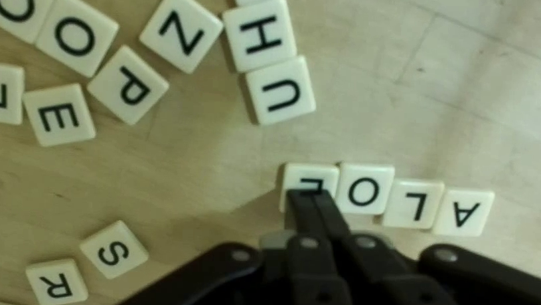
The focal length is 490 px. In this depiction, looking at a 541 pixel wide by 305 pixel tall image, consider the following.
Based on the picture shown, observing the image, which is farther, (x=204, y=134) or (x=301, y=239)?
(x=204, y=134)

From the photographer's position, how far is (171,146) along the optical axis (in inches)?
6.36

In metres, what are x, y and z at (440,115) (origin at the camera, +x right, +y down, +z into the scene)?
(0.055, -0.012, 0.169)

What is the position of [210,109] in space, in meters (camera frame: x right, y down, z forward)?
(-0.020, -0.014, 0.158)

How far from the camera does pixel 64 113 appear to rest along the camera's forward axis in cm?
14.8

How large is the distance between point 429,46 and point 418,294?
0.282 feet

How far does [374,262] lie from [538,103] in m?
0.09

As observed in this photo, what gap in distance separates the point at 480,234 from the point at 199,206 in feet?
0.35

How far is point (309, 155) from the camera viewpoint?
169mm

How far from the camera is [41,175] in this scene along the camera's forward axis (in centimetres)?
16.0

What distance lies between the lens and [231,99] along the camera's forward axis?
0.16 m

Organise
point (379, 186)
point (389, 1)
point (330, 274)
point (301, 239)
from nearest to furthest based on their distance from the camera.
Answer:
point (330, 274) → point (301, 239) → point (389, 1) → point (379, 186)

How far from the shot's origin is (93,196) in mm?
166

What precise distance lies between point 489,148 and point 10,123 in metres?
0.16

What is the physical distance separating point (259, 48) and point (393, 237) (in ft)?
0.29

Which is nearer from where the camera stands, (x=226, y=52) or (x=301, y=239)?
(x=301, y=239)

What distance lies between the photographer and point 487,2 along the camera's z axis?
0.15 m

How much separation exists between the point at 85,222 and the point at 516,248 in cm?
16.3

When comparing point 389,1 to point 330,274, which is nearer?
point 330,274

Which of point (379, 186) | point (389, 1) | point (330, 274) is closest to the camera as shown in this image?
point (330, 274)

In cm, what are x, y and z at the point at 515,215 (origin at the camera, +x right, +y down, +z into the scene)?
(8.9, 2.3, 18.9)

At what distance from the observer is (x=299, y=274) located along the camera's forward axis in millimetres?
107

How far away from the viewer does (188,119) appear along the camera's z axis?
0.519ft
